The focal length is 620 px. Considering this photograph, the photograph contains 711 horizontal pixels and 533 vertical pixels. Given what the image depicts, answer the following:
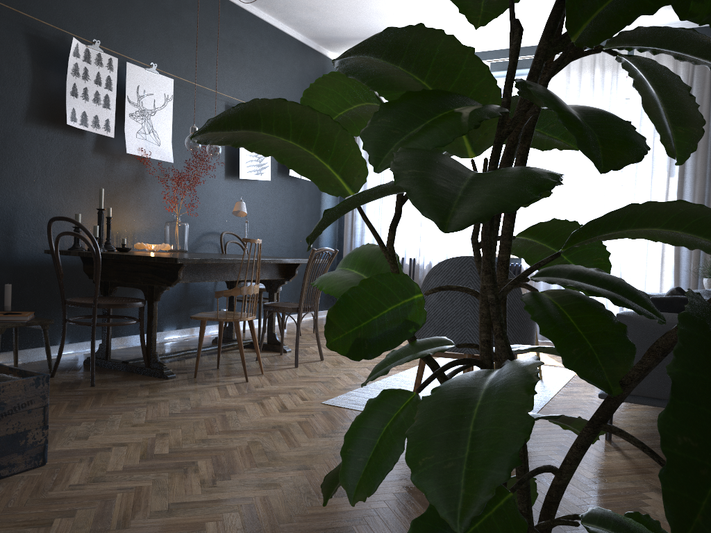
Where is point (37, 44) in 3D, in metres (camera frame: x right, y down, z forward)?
(-2.00, -1.46, 3.88)

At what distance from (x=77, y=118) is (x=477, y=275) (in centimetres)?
288

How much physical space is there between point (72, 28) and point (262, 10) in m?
2.13

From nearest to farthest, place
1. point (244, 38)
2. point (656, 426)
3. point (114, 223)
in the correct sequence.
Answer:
point (656, 426), point (114, 223), point (244, 38)

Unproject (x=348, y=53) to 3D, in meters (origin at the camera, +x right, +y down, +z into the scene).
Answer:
(-0.01, -0.23, 0.64)

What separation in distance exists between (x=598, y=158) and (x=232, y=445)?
7.46 feet

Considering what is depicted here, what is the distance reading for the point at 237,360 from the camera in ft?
14.1

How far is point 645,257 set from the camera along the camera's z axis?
561 centimetres

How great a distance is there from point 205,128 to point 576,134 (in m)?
0.41

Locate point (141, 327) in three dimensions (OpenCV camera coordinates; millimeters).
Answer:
(-1273, 308, 3669)

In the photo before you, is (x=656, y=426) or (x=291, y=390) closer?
(x=656, y=426)

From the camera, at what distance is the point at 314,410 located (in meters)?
3.08

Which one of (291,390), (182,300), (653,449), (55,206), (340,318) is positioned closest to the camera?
(340,318)

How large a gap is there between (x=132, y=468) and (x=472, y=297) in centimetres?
158

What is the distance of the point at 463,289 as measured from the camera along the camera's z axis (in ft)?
2.42

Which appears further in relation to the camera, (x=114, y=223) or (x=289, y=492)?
(x=114, y=223)

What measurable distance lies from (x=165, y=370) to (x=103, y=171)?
164cm

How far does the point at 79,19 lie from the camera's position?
4.12m

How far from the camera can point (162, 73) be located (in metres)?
4.79

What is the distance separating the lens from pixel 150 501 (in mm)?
1925

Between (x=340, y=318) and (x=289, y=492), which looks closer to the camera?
(x=340, y=318)

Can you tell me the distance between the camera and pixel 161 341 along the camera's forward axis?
4.90 m

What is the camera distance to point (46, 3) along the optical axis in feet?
12.8
